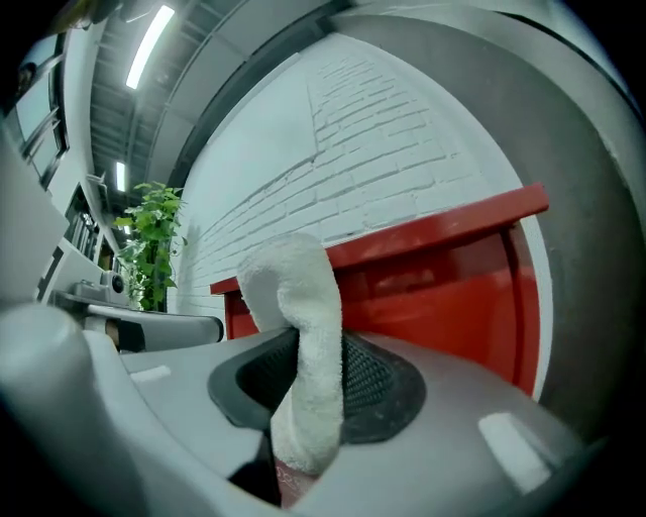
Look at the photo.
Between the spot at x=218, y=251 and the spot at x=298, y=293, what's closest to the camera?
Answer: the spot at x=298, y=293
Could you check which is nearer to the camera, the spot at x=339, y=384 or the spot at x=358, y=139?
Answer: the spot at x=339, y=384
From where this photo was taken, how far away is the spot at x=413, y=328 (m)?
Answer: 0.082 metres
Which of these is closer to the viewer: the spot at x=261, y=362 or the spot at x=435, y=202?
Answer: the spot at x=261, y=362
